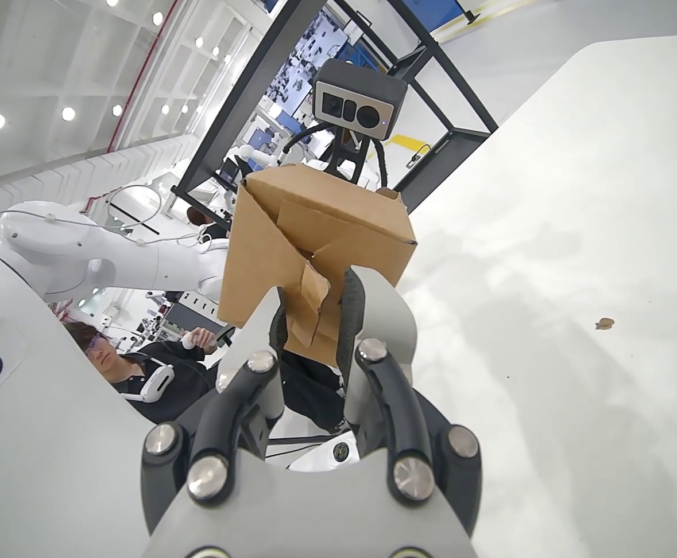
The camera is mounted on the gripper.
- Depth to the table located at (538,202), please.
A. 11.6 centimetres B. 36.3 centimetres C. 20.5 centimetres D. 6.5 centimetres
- B
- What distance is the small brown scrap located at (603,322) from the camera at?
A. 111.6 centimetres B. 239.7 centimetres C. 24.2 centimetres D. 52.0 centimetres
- C
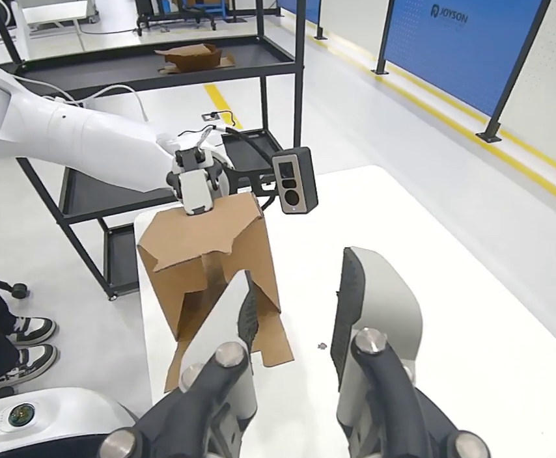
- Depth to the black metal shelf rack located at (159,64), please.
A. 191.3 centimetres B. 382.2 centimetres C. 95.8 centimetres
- C
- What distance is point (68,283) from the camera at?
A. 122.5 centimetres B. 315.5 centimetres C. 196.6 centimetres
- A
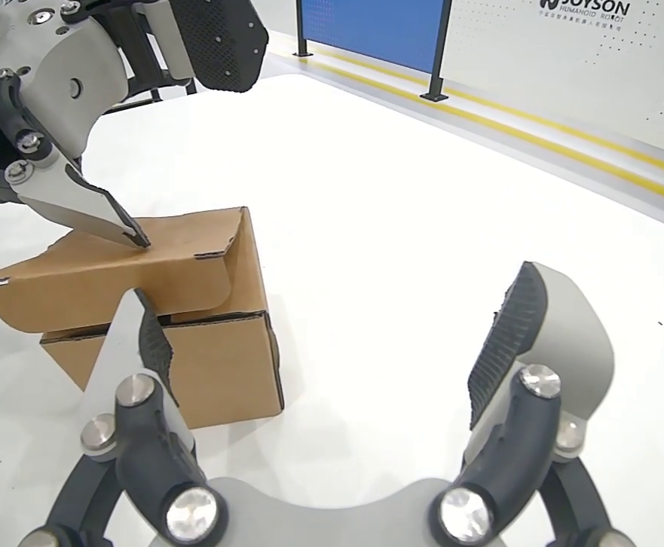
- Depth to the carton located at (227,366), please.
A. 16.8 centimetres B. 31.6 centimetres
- A
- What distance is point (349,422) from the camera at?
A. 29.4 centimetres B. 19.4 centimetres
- B
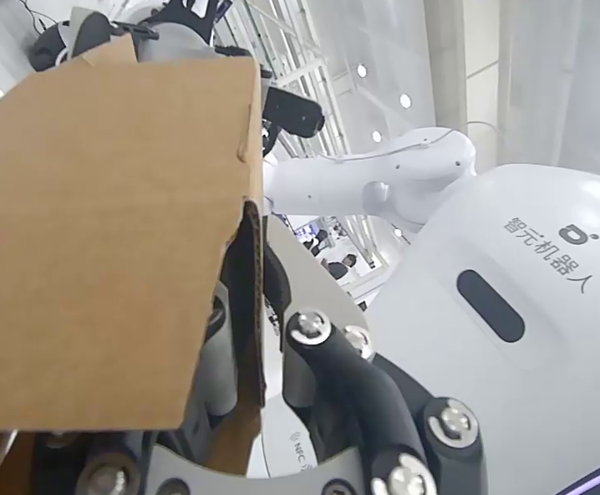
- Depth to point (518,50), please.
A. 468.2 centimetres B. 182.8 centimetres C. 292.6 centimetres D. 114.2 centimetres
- A
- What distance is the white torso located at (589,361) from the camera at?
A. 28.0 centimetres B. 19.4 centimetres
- A
